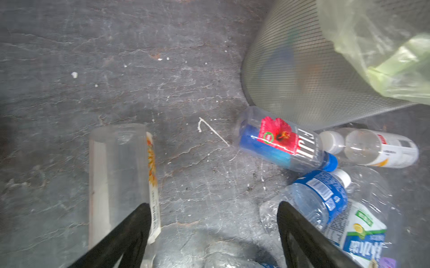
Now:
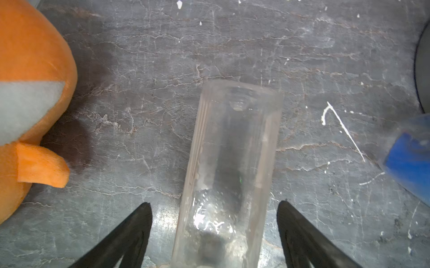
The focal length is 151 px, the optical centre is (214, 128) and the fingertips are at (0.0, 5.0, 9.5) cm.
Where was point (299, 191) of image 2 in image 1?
[194, 179]
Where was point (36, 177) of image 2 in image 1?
out of view
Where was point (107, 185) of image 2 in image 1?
[23, 241]
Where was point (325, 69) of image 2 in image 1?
[194, 97]
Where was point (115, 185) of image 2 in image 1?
[33, 238]
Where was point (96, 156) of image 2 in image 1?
[6, 220]
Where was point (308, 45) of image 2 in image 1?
[179, 85]
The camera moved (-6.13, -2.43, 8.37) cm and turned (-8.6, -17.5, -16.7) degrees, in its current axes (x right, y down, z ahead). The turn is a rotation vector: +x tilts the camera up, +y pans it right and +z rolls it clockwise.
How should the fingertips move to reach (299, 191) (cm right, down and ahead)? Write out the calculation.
Match in image 1: (194, 179)
Lens distortion: small
Without the rotation = (194, 179) rotated by (8.6, 17.5, 16.7) degrees = (230, 154)
Disparity in x = 230 - 299 = -69 px
Pixels from centre = 230 - 214 = 16 px
Depth = (focal length * move right - pixels from centre * move ahead) / disparity = (151 * (-6.13) - 16 * 8.37) / (-69) = (-925.63 - 133.92) / (-69) = -1059.55 / (-69) = 15.4 cm
Right of the camera: about 8.7 cm
Down from the camera: about 6.0 cm
From the fingertips = (right, down, depth) - fingertips = (8.7, 6.0, 15.4) - (0.0, 5.0, 9.5) = (8.7, 1.0, 5.9) cm
Between the fingers? no
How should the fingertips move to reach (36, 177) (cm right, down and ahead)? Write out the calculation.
Match in image 1: out of view, so can't triangulate
Depth: about 12.3 cm
Right of the camera: about -14.6 cm
Down from the camera: about 3.8 cm
From the fingertips = (right, down, depth) - fingertips = (-14.6, 3.8, 12.3) - (0.0, 5.0, 9.5) = (-14.6, -1.2, 2.8) cm
Between the fingers? no
